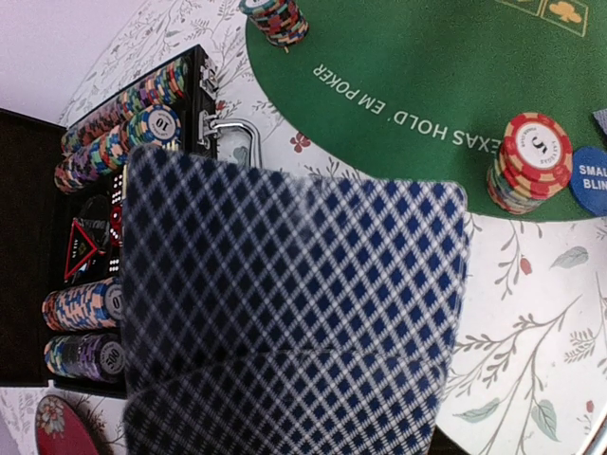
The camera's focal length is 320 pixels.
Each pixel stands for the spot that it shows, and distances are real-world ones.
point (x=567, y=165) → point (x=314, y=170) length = 16.0 cm.
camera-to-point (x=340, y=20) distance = 25.1 cm.
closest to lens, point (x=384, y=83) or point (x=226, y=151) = Point (x=384, y=83).
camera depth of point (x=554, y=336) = 14.2 cm.
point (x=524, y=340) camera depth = 14.9 cm.
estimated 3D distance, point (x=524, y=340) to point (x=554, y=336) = 2.1 cm.
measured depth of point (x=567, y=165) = 12.4 cm.
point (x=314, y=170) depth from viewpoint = 22.2 cm.
